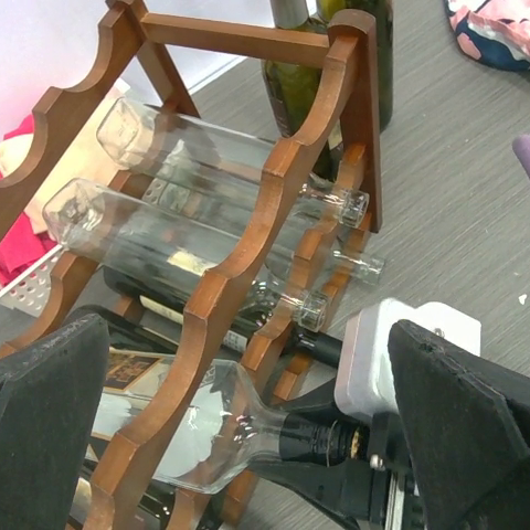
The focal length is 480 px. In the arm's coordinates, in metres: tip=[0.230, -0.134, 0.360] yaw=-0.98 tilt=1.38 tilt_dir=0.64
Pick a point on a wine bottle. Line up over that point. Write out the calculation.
Wine bottle: pixel (318, 345)
Going straight down, the gripper lands at: (312, 417)
Error right in the picture ≈ -0.011 m
Error up in the picture ≈ 0.098 m
Picture right, in the arm's axes = (cos(yaw), sin(yaw)) = (cos(-0.98), sin(-0.98)) = (0.557, -0.830)
Picture up, in the arm's axes = (-sin(yaw), cos(yaw)) = (0.830, 0.557)
Move = error right · picture right + error up · picture up = -0.011 · (0.557, -0.830) + 0.098 · (0.830, 0.557) = (0.075, 0.064) m
Goal = tip + move = (0.230, -0.134) + (0.075, 0.064) = (0.305, -0.070) m
Distance to move = √(0.075² + 0.064²) = 0.099 m
Lined up to begin with (within 0.02 m)? 0.099 ≥ 0.02, so no
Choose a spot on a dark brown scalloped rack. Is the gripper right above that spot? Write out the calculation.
Dark brown scalloped rack: pixel (136, 32)
Going straight down, the gripper lands at: (312, 417)
Error right in the picture ≈ -0.126 m
Error up in the picture ≈ 0.317 m
Picture right, in the arm's axes = (cos(yaw), sin(yaw)) = (cos(-0.98), sin(-0.98)) = (0.557, -0.830)
Picture up, in the arm's axes = (-sin(yaw), cos(yaw)) = (0.830, 0.557)
Move = error right · picture right + error up · picture up = -0.126 · (0.557, -0.830) + 0.317 · (0.830, 0.557) = (0.193, 0.281) m
Goal = tip + move = (0.230, -0.134) + (0.193, 0.281) = (0.423, 0.147) m
Distance to move = √(0.193² + 0.281²) = 0.341 m
Lined up (within 0.02 m)? 0.341 ≥ 0.02, so no
